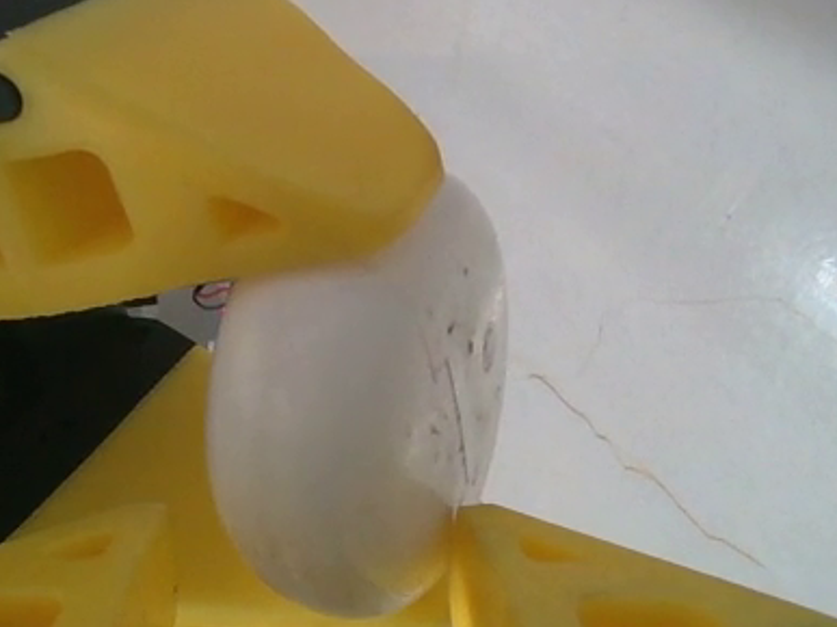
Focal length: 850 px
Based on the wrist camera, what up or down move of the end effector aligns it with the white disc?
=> Up 1.1 inches
